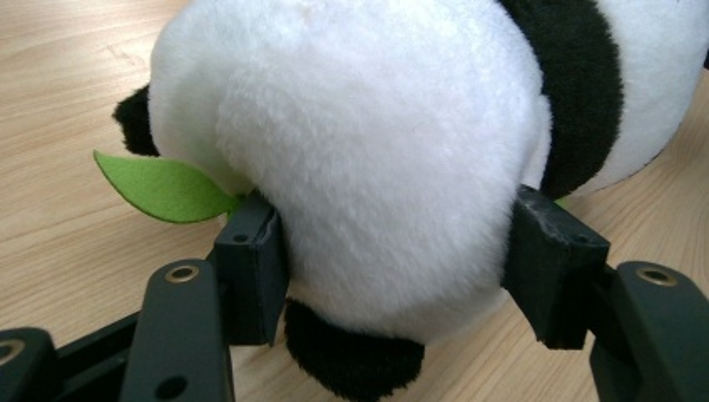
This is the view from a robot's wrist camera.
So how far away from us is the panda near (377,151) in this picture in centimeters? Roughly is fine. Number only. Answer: 9
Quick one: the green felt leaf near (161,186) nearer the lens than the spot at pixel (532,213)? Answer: No.
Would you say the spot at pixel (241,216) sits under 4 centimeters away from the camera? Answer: No.
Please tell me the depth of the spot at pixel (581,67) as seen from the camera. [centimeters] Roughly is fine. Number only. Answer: 11
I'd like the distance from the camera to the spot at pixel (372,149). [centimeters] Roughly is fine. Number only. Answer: 9
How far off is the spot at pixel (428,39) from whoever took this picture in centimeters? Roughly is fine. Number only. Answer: 10
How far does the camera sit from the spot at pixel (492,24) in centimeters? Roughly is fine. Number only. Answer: 10
